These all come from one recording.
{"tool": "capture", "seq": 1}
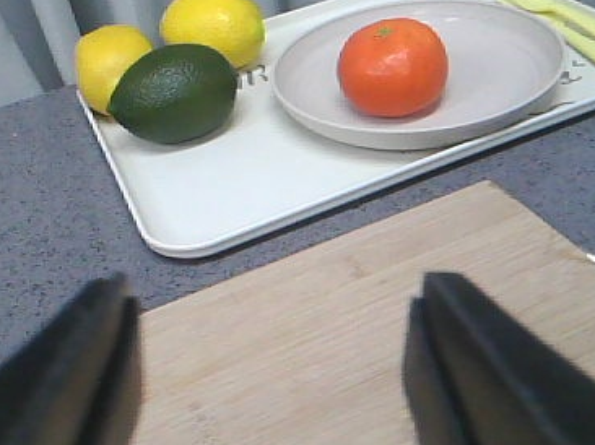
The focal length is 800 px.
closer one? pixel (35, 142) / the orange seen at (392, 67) the orange seen at (392, 67)
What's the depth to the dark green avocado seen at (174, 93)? about 50.1 cm
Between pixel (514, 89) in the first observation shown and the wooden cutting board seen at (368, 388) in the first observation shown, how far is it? about 27.6 cm
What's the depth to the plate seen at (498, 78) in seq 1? about 55.4 cm
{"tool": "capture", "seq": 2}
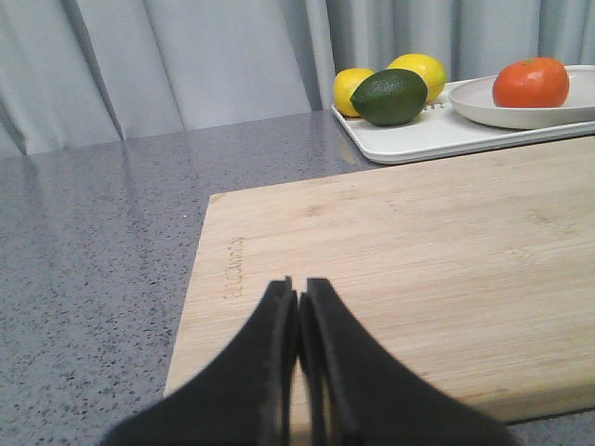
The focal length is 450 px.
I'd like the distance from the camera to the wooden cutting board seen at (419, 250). about 26.0 cm
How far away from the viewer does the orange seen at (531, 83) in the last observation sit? about 45.8 cm
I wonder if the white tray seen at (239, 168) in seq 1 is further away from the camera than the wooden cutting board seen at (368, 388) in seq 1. yes
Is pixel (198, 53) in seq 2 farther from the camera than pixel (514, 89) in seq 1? yes
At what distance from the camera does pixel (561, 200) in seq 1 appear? about 44.2 cm
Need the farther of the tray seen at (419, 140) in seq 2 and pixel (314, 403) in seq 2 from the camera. the tray seen at (419, 140) in seq 2
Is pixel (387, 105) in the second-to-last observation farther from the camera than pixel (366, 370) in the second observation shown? yes
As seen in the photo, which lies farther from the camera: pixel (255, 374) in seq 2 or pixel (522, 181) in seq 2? pixel (522, 181) in seq 2
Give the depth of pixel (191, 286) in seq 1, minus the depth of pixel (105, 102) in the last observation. -21.8 cm
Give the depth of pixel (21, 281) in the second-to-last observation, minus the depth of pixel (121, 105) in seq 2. -18.7 cm
